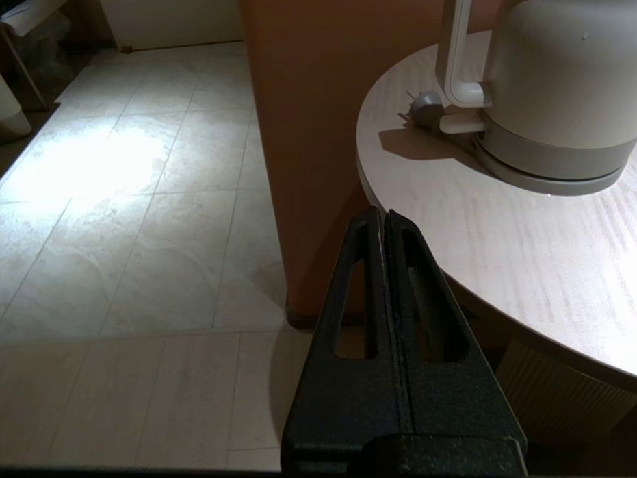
The estimated depth of the kettle @ x=575, y=81 from the camera is 32.5 cm.
The estimated depth of the spot at x=72, y=53 from the camera is 264.7 cm.
The estimated depth of the spot at x=616, y=439 from the camera is 90.6 cm.
The estimated depth of the spot at x=224, y=174 from the camera is 178.3 cm.
The estimated depth of the spot at x=5, y=385 from the camera is 120.1 cm.
The estimated depth of the spot at x=263, y=439 from the camera is 103.5 cm.
From where the picture was taken, the spot at x=239, y=229 is about 155.5 cm away.
